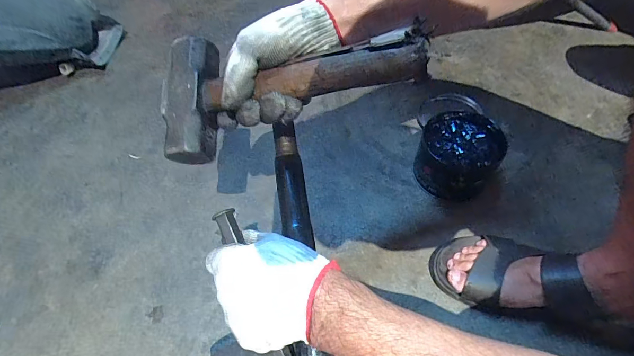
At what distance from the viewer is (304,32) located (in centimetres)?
29.1

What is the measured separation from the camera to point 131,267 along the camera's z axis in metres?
0.551

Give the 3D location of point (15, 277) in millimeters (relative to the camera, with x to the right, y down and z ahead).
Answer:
(-486, 160, 554)

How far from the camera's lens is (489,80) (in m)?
0.767

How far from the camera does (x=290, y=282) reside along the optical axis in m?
0.288

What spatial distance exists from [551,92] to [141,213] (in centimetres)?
85.8

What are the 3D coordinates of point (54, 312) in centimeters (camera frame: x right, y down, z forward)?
(-39.2, 20.2, 51.5)

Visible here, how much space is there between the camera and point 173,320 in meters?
0.494

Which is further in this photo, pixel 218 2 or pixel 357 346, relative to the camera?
pixel 218 2

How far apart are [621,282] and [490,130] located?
272 millimetres

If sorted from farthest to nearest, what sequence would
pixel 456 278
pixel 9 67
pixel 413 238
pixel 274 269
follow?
pixel 9 67, pixel 413 238, pixel 456 278, pixel 274 269

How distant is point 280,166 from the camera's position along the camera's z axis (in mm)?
370

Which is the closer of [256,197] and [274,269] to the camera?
[274,269]

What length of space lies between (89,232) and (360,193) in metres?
0.475

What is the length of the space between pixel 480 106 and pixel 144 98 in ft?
2.428

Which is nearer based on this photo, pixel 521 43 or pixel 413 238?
pixel 413 238

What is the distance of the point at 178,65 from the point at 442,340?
332 mm

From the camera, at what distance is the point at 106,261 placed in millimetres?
561

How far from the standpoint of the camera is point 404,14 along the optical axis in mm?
311

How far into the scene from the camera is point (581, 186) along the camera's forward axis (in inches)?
23.23

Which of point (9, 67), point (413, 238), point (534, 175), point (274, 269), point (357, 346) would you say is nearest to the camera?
point (357, 346)

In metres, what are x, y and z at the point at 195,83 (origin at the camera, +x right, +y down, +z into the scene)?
(-0.118, -0.092, 0.335)

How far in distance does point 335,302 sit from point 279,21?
0.746 ft
